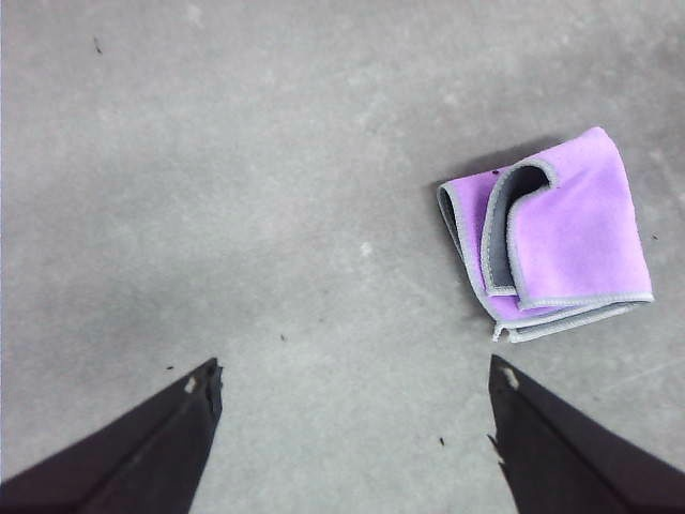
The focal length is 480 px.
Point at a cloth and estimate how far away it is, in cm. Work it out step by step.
Location: (543, 227)
Opposite edges: (466, 272), (634, 210)
Span in the image = sqrt((634 - 466)^2 + (272 - 210)^2) = 179 px
True span: about 12.8 cm
Depth = focal length * true span / span in the image = 480 * 12.8 / 179 = 34.3 cm
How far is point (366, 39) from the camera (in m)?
0.404
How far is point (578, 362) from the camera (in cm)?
34.9
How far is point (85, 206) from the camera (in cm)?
34.1
